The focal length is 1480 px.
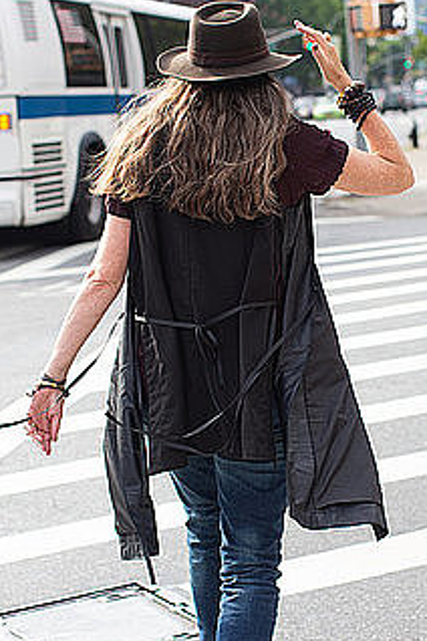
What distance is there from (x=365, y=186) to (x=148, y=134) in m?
0.54

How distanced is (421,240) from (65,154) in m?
4.25

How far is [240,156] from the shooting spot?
3384 mm

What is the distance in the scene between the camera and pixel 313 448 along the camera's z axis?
3.45m

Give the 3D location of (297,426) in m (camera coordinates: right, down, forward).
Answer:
(0.20, 0.25, 3.47)

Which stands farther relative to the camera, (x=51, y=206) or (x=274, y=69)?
(x=51, y=206)

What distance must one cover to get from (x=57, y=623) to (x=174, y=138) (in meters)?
1.99

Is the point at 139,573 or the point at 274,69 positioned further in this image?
the point at 139,573

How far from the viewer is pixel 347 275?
13624 mm

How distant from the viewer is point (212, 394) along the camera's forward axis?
3.53 metres

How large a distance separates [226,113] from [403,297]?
8.61 meters

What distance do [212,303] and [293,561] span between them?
6.92 ft

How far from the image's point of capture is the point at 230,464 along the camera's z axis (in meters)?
3.53

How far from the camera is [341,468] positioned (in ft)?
11.4

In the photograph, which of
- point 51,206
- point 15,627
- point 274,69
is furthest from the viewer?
point 51,206

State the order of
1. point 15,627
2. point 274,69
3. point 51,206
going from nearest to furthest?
1. point 274,69
2. point 15,627
3. point 51,206

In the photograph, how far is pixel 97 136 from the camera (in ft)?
59.9

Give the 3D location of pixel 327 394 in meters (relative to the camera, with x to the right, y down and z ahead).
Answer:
(0.27, 0.17, 3.49)

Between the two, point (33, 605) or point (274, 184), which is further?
point (33, 605)

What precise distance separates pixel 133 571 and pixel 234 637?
1875 mm

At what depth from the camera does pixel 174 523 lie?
597 cm

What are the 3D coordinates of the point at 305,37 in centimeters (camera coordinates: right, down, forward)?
(23, -72, 374)

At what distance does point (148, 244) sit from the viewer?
11.5 feet
